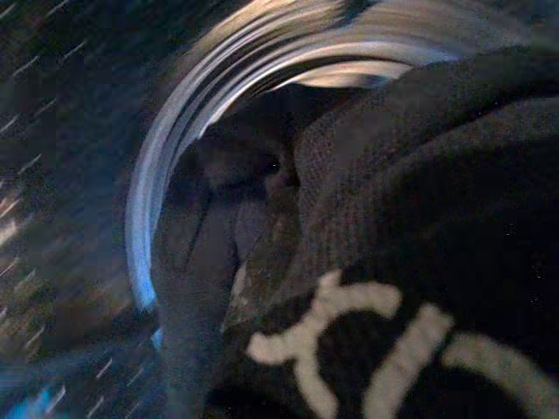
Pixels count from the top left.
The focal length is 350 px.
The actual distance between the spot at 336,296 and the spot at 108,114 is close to 43.3 cm.
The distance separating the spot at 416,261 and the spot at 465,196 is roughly 1.6 cm.
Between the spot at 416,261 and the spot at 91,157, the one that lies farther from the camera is the spot at 91,157.
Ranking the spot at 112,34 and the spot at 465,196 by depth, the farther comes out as the spot at 112,34.
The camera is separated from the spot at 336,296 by 6.5 cm.
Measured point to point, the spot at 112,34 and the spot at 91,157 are 14.2 cm apart.
